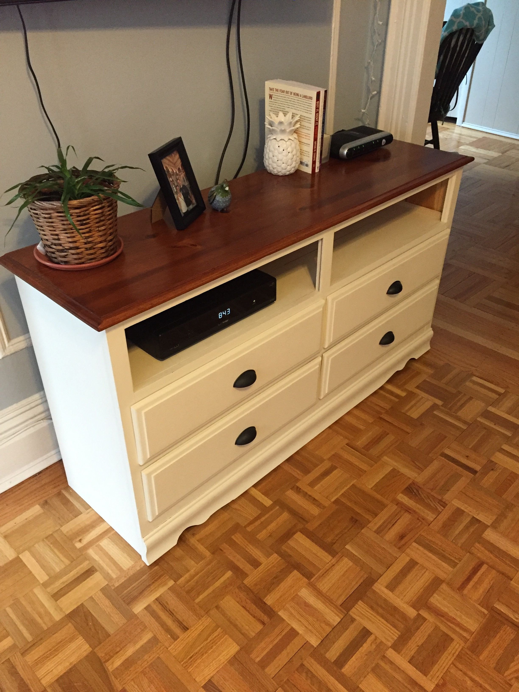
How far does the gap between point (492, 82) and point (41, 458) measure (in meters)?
4.35

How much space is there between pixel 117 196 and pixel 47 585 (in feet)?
3.02

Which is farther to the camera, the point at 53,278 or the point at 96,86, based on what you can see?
the point at 96,86

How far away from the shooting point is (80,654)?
1.24m

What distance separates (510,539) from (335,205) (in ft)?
3.16

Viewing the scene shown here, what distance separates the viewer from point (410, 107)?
2086 millimetres

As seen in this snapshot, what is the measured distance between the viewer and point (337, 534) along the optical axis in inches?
59.3

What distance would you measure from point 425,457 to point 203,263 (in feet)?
3.12

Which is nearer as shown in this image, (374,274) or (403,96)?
(374,274)

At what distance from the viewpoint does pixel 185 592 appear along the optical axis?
1.37m

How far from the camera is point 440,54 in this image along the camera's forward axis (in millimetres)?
3113

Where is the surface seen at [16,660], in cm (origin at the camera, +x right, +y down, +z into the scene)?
(-51, 66, 123)

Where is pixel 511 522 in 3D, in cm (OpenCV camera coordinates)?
(67, 47, 154)

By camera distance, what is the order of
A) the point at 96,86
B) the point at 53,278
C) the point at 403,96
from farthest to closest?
the point at 403,96 → the point at 96,86 → the point at 53,278

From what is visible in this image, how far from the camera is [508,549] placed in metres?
1.47

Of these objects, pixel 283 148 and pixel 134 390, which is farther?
pixel 283 148

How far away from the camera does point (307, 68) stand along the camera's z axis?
1.86 m

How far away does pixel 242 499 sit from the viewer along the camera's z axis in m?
1.60

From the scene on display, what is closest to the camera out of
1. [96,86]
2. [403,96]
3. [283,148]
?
[96,86]

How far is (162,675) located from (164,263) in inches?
33.5

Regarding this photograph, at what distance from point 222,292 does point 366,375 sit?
71 centimetres

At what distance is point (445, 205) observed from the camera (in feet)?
6.18

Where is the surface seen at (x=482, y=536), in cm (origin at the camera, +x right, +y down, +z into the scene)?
(57, 49, 150)
